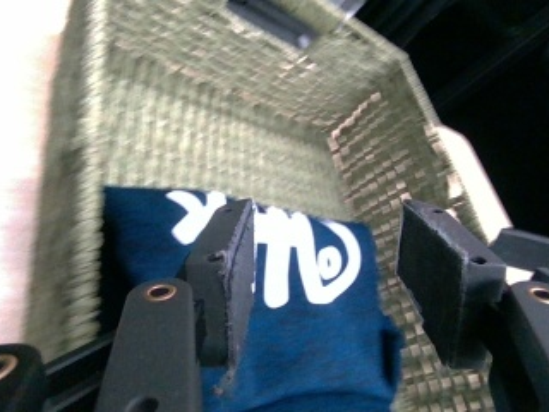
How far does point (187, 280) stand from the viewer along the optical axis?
7.7cm

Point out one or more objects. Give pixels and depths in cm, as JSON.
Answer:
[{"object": "cloth", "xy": [309, 342], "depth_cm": 19.9}]

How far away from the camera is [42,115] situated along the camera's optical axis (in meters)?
0.237

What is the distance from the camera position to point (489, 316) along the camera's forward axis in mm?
71

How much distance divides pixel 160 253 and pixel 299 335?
0.084 meters

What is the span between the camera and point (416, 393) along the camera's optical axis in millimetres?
282

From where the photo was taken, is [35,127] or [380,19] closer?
[35,127]

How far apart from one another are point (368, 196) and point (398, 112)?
8.2cm

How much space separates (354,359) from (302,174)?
0.185 m

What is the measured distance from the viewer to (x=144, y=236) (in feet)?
0.582

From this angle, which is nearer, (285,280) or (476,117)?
(285,280)

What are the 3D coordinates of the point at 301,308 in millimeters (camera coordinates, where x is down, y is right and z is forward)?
(57, 15, 208)

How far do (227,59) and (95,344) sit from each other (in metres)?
0.290

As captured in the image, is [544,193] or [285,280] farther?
[544,193]

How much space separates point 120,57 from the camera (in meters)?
0.288

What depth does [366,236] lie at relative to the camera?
284 mm

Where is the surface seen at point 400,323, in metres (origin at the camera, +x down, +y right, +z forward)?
(0.097, 0.104, 0.300)

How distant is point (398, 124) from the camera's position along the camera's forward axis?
1.084ft
